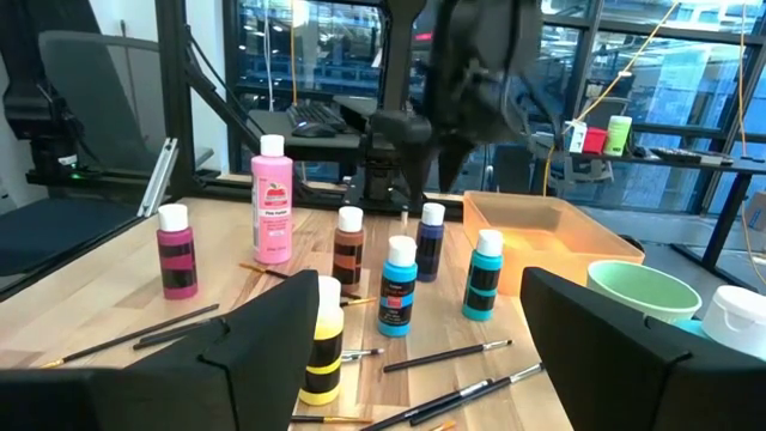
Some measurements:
Prompt: Which statement about distance from the camera is true: the yellow bottle at (320,388) is nearer or the tall pink bottle at (269,165) is nearer?
Response: The yellow bottle is nearer.

Prompt: Suppose the image is mirrored top-to-bottom; is the tall pink bottle at (269,165) then positioned lower in it than the small paint bottle at (400,268)?
Response: Yes.

Prompt: If the tall pink bottle at (269,165) drifted to the right in the image, would it gain clearance from the small paint bottle at (400,268)?
Response: No.

Prompt: From the camera's view, to catch the tall pink bottle at (269,165) before it topples sideways into the small paint bottle at (400,268), put the support on its right or left side?
Response: Right.

